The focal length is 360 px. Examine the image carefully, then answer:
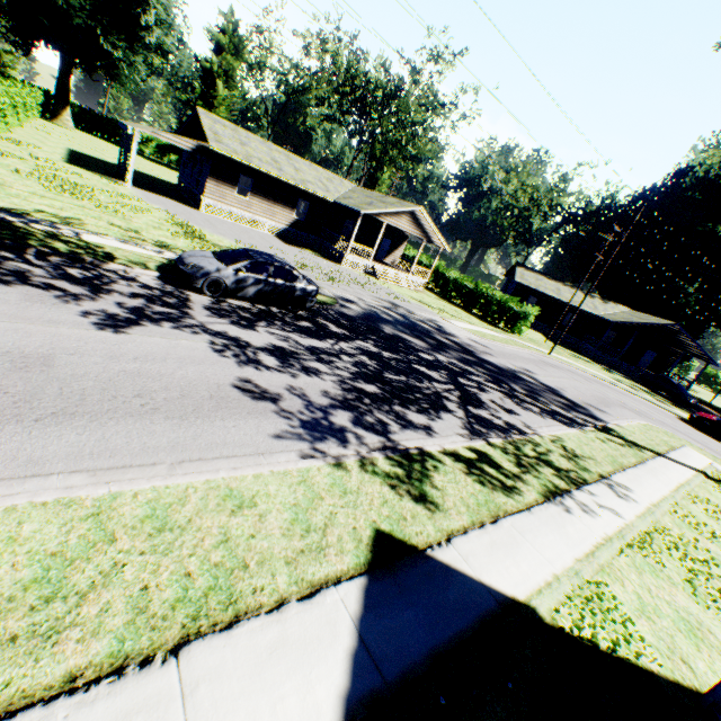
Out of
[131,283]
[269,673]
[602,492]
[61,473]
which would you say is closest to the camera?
[269,673]

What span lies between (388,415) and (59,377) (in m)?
6.57

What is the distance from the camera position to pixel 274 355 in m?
9.66

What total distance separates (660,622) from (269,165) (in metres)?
31.4

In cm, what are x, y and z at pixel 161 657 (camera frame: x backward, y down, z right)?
(-315, 259, -174)

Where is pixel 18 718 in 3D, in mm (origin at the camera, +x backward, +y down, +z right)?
(-2553, 2533, -2421)

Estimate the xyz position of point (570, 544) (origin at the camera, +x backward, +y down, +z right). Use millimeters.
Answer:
(-6977, 3565, 4066)

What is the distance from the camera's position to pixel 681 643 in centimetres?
587

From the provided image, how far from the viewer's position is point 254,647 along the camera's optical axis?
137 inches

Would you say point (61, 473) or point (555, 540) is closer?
point (61, 473)

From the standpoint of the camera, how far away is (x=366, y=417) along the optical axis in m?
8.61

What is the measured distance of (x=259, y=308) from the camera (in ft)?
41.6

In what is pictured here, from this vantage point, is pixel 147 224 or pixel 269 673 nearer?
pixel 269 673

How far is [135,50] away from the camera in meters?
42.1

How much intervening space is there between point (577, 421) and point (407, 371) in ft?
27.3

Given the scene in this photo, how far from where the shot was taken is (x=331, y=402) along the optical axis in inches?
338

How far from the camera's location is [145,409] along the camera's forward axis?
5.96 m

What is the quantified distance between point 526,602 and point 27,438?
23.7 feet

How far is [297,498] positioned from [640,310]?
6414cm

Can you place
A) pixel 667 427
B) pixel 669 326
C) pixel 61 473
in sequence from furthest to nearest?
pixel 669 326 > pixel 667 427 > pixel 61 473

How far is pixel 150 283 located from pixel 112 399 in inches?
246

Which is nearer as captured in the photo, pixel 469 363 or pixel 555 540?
pixel 555 540

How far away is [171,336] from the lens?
8.46 metres
